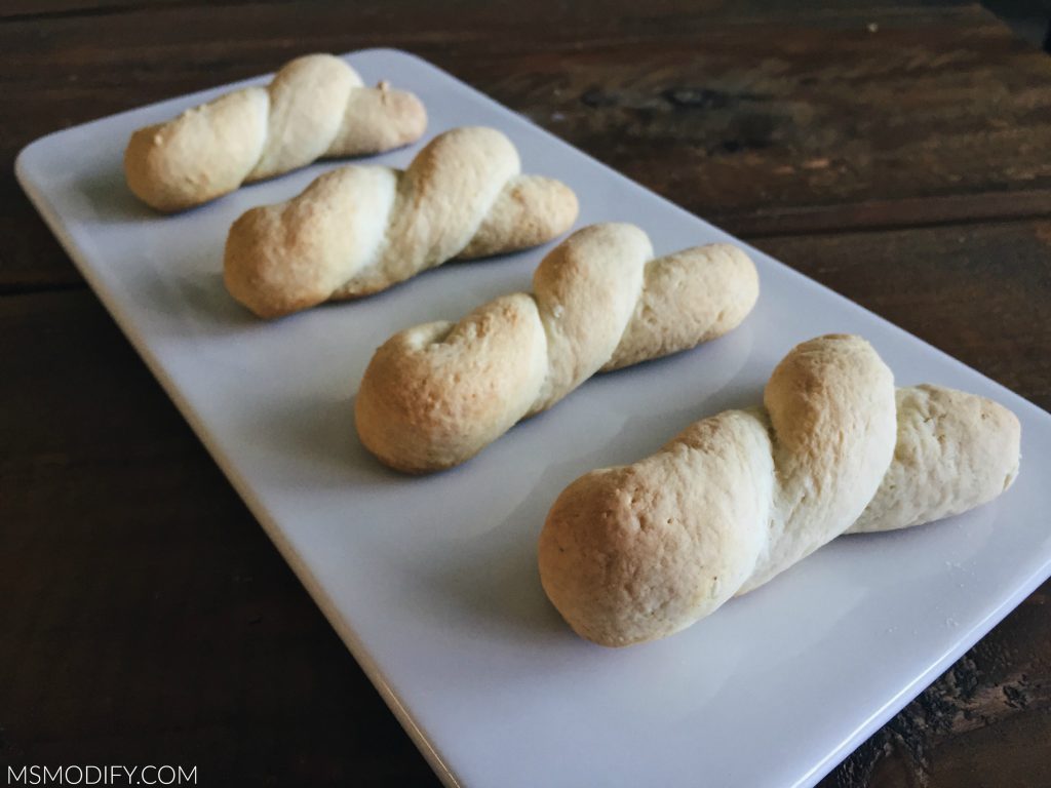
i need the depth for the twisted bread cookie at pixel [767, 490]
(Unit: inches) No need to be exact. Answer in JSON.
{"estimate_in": 9}
